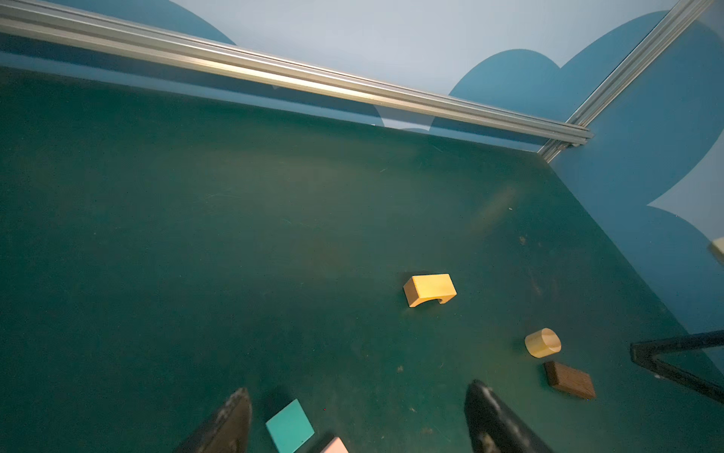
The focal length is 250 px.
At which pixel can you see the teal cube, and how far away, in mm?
(289, 426), 209 mm

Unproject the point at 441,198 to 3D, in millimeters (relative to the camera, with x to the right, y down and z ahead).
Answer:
(163, -91, 481)

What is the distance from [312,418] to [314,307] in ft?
0.336

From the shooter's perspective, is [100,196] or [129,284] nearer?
[129,284]

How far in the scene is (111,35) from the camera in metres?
0.301

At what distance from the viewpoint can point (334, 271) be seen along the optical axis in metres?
0.328

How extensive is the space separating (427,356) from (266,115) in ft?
1.456

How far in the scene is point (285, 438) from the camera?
204mm

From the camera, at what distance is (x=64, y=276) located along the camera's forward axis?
0.237m

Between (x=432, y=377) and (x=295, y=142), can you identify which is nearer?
(x=432, y=377)

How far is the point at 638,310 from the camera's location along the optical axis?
0.495 meters

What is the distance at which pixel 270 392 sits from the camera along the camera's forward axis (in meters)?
0.241

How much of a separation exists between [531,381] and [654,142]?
0.622 metres

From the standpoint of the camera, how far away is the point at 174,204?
0.307 metres

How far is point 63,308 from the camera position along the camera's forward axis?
22.5 cm

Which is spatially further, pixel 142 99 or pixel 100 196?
pixel 142 99

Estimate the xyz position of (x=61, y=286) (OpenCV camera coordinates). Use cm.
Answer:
(-27.2, 3.0, 23.3)

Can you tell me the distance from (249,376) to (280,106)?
0.422 metres
